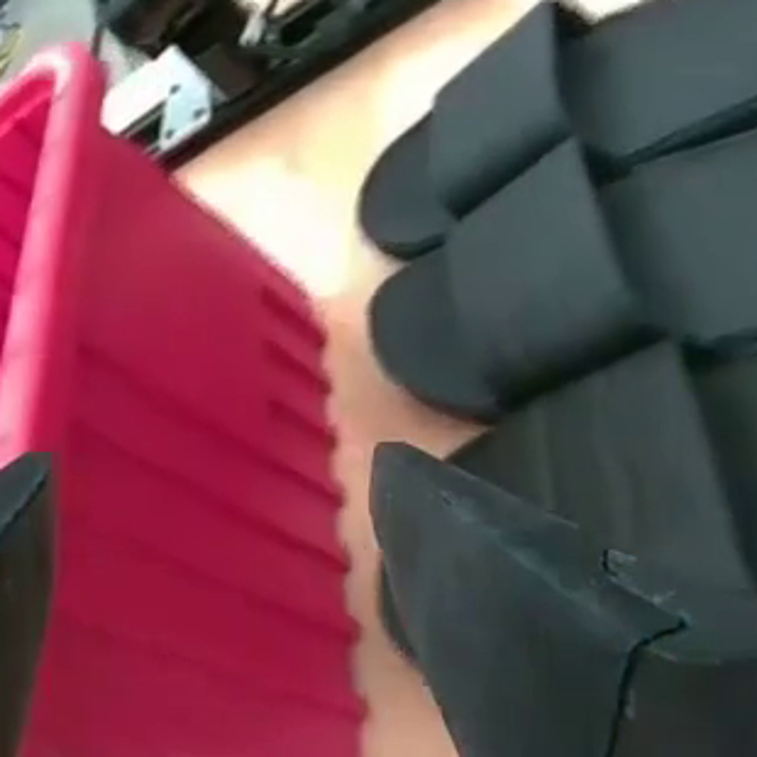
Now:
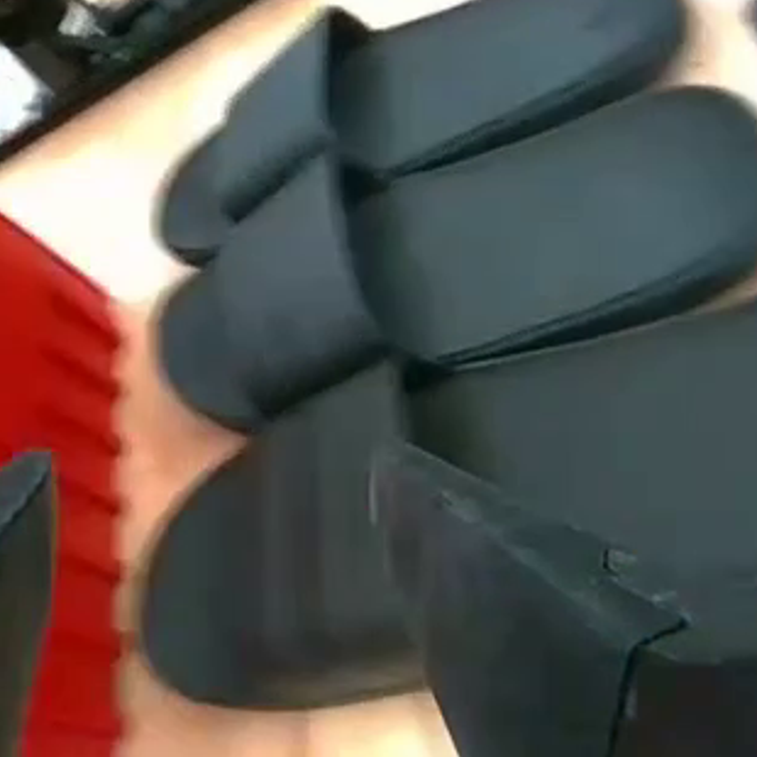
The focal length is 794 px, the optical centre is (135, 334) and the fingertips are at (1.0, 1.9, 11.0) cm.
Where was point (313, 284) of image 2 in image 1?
[567, 268]
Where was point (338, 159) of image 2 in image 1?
[581, 144]
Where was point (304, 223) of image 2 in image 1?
[554, 206]
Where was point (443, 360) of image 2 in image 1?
[720, 341]
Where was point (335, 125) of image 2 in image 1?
[568, 112]
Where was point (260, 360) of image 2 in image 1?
[497, 348]
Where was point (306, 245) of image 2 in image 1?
[559, 228]
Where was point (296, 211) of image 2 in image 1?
[542, 195]
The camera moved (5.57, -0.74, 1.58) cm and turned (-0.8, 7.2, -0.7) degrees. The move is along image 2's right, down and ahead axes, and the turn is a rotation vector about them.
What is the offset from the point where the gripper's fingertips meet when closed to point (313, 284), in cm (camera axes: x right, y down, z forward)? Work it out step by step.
Match in image 1: (567, 268)
Lens distortion: small
Without the rotation = (567, 268) rotated by (0.8, -7.2, 0.7) degrees = (447, 265)
Disparity in x = 447 - 313 = 134 px
Pixels from centre = 447 - 135 = 312 px
Depth = (focal length × move right - pixels from centre × move ahead) / disparity = (794 × 5.57 - 312 × 1.58) / 134 = (4422.58 - 492.96) / 134 = 3929.62 / 134 = 29.3 cm
Right of the camera = (x - centre x) × depth / focal length = (313 - 135) × 29.3 / 794 = 6.6 cm
Down from the camera = (y - centre y) × depth / focal length = (284 - 334) × 29.3 / 794 = -1.8 cm
From the fingertips = (right, down, depth) - fingertips = (6.6, -1.8, 29.3) - (1.0, 1.9, 11.0) = (5.6, -3.7, 18.3) cm
Would the fingertips close on that exact spot? no
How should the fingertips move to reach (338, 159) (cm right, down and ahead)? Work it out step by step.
Match in image 1: (581, 144)
Lens distortion: small
Without the rotation = (581, 144) rotated by (0.8, -7.2, 0.7) degrees = (461, 148)
Disparity in x = 461 - 338 = 123 px
Pixels from centre = 461 - 135 = 326 px
Depth = (focal length × move right - pixels from centre × move ahead) / disparity = (794 × 5.57 - 326 × 1.58) / 123 = (4422.58 - 515.08) / 123 = 3907.5 / 123 = 31.8 cm
Right of the camera = (x - centre x) × depth / focal length = (338 - 135) × 31.8 / 794 = 8.1 cm
Down from the camera = (y - centre y) × depth / focal length = (159 - 334) × 31.8 / 794 = -7.0 cm
From the fingertips = (right, down, depth) - fingertips = (8.1, -7.0, 31.8) - (1.0, 1.9, 11.0) = (7.1, -8.9, 20.8) cm
Would the fingertips close on that exact spot? no
